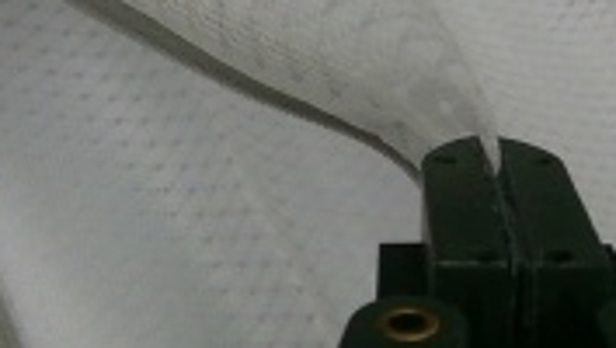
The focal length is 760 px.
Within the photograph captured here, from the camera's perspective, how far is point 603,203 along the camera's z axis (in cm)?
21.5

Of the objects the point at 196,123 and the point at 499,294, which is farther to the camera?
the point at 196,123

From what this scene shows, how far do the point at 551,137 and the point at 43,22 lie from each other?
0.148m

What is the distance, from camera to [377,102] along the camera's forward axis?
14.4 centimetres

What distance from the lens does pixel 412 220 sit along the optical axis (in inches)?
7.87

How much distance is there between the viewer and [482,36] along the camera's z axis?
0.241 m

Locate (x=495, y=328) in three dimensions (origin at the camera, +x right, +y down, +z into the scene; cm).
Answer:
(2.0, 1.7, 8.0)

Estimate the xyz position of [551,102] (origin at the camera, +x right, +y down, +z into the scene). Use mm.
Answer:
(78, -23, 232)

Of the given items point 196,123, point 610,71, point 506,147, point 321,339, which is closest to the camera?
point 506,147

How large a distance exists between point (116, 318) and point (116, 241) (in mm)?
19

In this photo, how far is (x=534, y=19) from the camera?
0.821ft

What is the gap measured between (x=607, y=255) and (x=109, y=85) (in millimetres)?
156

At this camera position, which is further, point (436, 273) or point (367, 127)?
point (367, 127)

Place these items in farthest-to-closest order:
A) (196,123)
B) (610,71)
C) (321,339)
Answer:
(610,71) → (196,123) → (321,339)

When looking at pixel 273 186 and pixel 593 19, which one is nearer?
pixel 273 186

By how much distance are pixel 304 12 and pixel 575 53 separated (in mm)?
132

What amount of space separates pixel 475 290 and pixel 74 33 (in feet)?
0.540

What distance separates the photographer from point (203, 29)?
0.539ft

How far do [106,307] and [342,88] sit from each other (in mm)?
75

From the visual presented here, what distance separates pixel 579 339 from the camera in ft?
0.254

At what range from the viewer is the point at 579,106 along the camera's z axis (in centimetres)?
23.3

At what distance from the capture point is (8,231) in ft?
0.602

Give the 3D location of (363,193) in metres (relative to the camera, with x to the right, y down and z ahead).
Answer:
(0.015, 0.005, 0.202)
